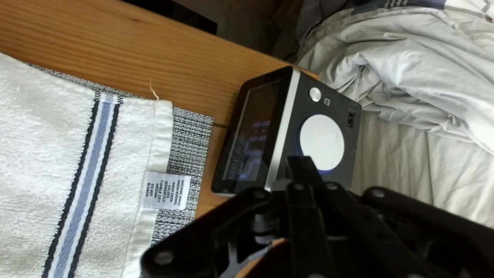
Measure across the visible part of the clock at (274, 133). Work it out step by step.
Real size ≈ 10.0 cm
Opposite edges: (228, 126), (356, 146)
Size in pixels = √((356 − 228)² + (146 − 126)²) = 130 px
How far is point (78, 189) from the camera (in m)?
0.181
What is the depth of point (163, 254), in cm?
8.7
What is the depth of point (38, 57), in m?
0.187
